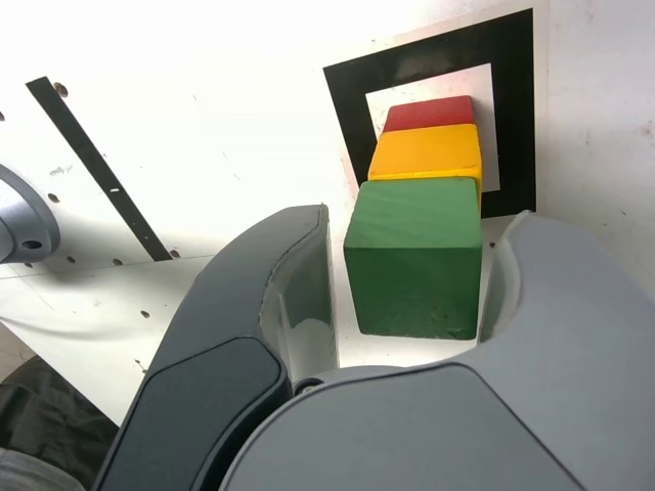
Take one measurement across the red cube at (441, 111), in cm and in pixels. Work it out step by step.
True size ≈ 4.0 cm
Edges: (387, 117), (473, 109)
Size in pixels = √((473 - 387)² + (117 - 109)²) = 86 px
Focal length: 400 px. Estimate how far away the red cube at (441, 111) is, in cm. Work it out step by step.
Distance = focal length · true size / size in pixels = 400 · 4.0 / 86 = 18.6 cm
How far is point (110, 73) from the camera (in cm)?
23.4
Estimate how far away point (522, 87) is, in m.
0.190
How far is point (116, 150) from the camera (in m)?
0.269
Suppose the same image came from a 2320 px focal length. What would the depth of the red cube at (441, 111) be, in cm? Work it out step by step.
Distance = focal length · true size / size in pixels = 2320 · 4.0 / 86 = 107.9 cm
